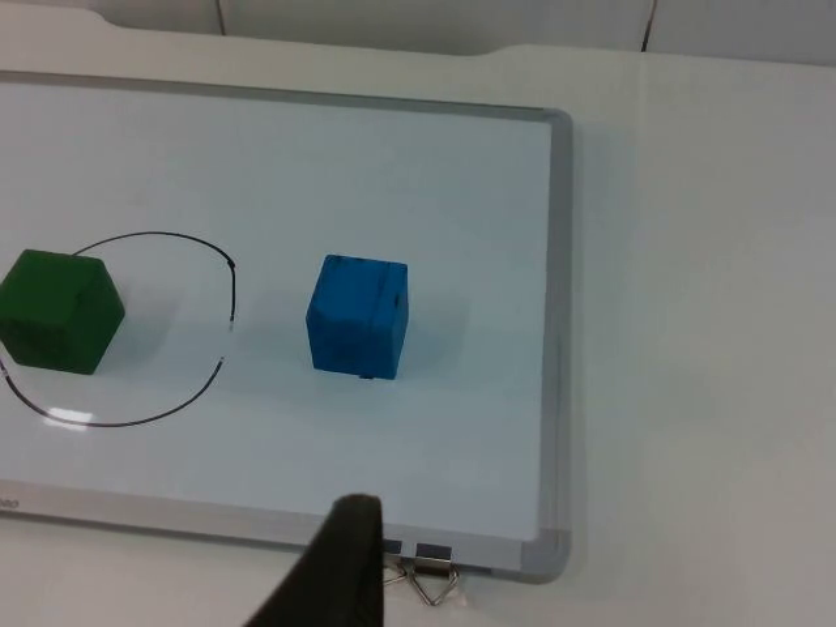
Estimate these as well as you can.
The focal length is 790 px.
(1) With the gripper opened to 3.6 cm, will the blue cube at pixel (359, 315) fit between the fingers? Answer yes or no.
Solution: No.
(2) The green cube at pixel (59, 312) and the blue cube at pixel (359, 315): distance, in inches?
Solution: Somewhere around 6.4 in.
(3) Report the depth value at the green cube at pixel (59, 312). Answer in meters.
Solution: 0.435 m.
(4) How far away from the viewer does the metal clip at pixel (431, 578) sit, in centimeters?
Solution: It's about 39.5 cm away.
